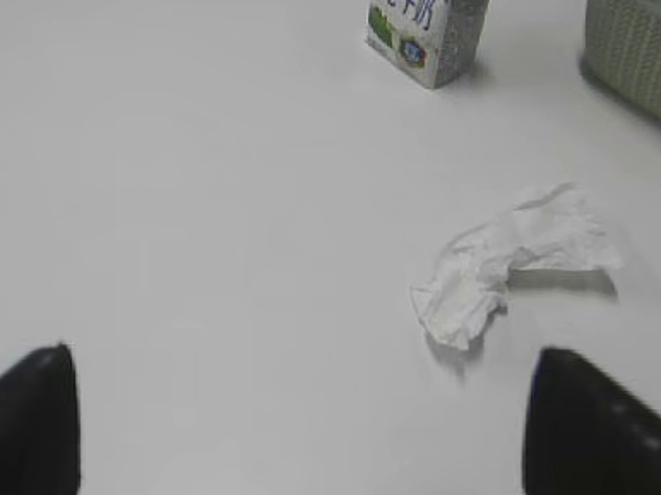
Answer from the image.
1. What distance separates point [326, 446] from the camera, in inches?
15 in
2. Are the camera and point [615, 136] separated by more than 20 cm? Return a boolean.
true
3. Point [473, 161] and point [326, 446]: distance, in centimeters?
20 cm
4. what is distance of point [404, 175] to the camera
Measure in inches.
19 in
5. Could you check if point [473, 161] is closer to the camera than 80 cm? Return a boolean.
true
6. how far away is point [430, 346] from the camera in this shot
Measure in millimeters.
415 mm
